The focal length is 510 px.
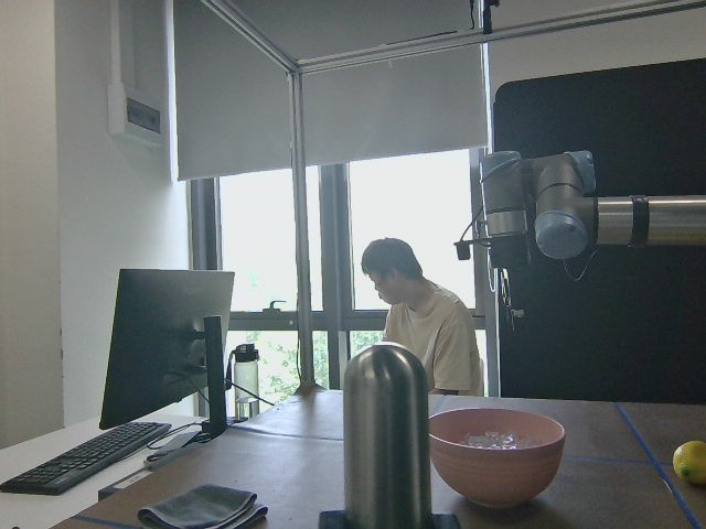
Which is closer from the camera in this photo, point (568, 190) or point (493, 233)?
point (568, 190)

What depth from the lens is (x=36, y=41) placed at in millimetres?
2235

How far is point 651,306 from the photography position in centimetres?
198.1

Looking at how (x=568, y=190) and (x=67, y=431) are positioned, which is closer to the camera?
(x=568, y=190)

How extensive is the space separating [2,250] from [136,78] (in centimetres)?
109.6

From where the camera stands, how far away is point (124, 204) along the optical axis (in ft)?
8.553

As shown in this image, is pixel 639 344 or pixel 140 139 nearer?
pixel 639 344

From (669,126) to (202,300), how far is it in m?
1.939

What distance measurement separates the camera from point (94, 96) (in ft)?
7.959

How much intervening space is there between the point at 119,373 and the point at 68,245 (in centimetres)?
149.5

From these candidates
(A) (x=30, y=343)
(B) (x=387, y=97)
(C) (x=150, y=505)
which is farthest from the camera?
(B) (x=387, y=97)

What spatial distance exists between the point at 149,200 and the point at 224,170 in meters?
0.443

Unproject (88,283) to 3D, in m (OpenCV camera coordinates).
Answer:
(-1.220, 0.075, 2.364)

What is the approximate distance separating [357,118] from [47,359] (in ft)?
6.105

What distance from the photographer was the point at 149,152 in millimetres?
2806

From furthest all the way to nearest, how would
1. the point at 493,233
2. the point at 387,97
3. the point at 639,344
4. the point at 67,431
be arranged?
the point at 387,97 → the point at 639,344 → the point at 67,431 → the point at 493,233

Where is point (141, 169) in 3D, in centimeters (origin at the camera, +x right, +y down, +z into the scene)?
(-113.3, -52.7, 274.3)

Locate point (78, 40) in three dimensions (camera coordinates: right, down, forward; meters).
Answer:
(-1.259, -1.043, 2.341)

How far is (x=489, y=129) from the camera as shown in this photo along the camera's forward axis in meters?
2.464

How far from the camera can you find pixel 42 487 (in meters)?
1.043

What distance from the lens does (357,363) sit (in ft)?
0.504

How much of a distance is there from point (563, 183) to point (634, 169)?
1.523 meters

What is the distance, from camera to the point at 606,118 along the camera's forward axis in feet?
7.009
